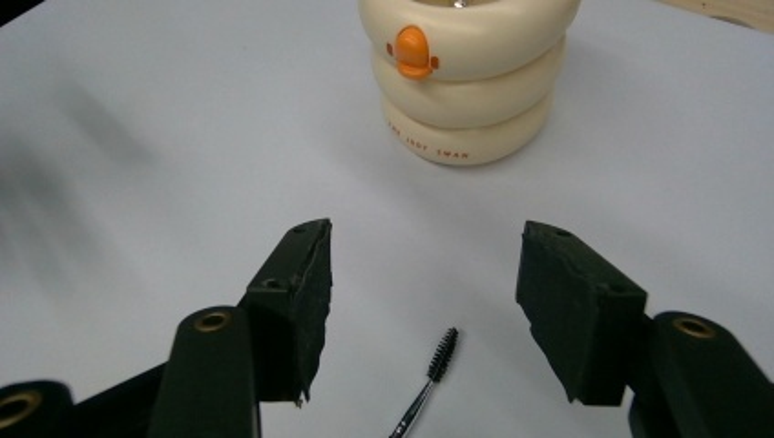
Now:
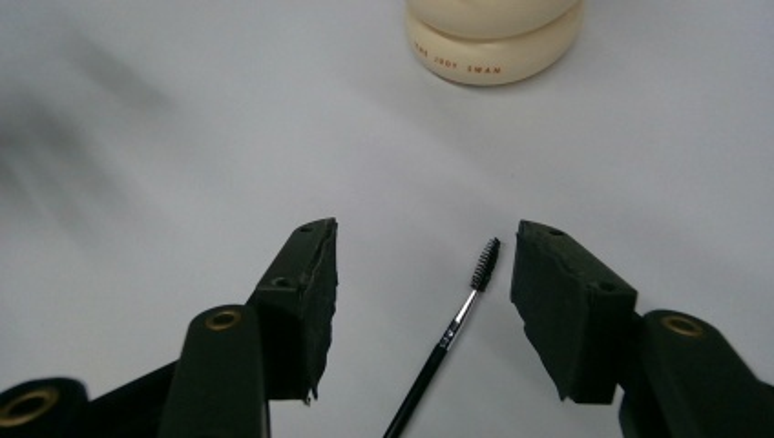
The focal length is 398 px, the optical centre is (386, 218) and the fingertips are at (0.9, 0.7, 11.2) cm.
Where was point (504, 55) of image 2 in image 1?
[475, 141]
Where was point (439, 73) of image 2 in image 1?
[413, 150]
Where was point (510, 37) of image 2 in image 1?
[480, 126]
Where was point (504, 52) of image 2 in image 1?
[475, 137]
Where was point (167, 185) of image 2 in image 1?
[143, 244]
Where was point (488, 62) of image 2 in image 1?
[457, 148]
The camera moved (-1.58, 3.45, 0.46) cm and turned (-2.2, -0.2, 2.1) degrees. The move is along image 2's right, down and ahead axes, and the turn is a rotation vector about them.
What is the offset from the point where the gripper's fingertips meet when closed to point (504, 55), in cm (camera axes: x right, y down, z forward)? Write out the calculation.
In image 1: (475, 141)
Lens distortion: small
Corrected for the turn = (475, 141) rotated by (2.2, 0.2, -2.1) degrees = (474, 122)
Disparity in y = 122 − 55 = 67 px
Pixels from centre = 122 − 218 = -96 px
Depth = (focal length × move down − pixels from centre × move ahead) / disparity = (398 × 3.45 − (-96) × 0.46) / 67 = (1373.1 − (-44.16)) / 67 = 1417.26 / 67 = 21.2 cm
Right of the camera = (x − centre x) × depth / focal length = (504 − 386) × 21.2 / 398 = 6.3 cm
Down from the camera = (y − centre y) × depth / focal length = (55 − 218) × 21.2 / 398 = -8.7 cm
Offset = (right, down, depth) − fingertips = (6.3, -8.7, 21.2) − (0.9, 0.7, 11.2) = (5.4, -9.4, 10.0) cm
Would closing now pinch that exact spot? no
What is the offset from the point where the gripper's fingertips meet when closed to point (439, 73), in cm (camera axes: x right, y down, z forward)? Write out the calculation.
In image 1: (413, 150)
Lens distortion: small
Corrected for the turn = (413, 150) rotated by (2.2, 0.2, -2.1) degrees = (412, 133)
Disparity in y = 133 − 73 = 60 px
Pixels from centre = 133 − 218 = -85 px
Depth = (focal length × move down − pixels from centre × move ahead) / disparity = (398 × 3.45 − (-85) × 0.46) / 60 = (1373.1 − (-39.1)) / 60 = 1412.2 / 60 = 23.5 cm
Right of the camera = (x − centre x) × depth / focal length = (439 − 386) × 23.5 / 398 = 3.1 cm
Down from the camera = (y − centre y) × depth / focal length = (73 − 218) × 23.5 / 398 = -8.6 cm
Offset = (right, down, depth) − fingertips = (3.1, -8.6, 23.5) − (0.9, 0.7, 11.2) = (2.2, -9.3, 12.3) cm
Would closing now pinch that exact spot? no
